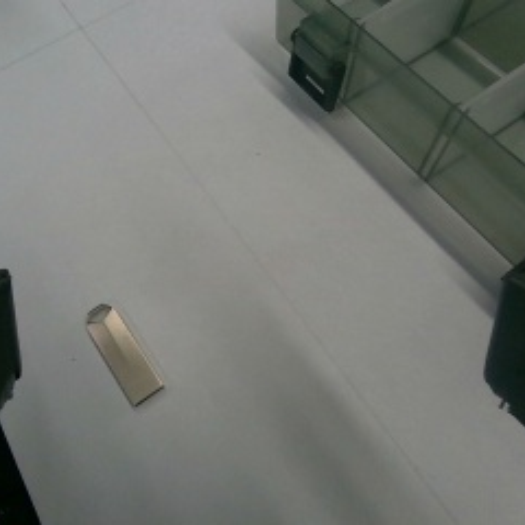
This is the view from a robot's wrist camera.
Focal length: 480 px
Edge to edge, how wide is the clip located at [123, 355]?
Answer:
1.4 centimeters
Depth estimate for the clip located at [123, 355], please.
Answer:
17.0 centimeters
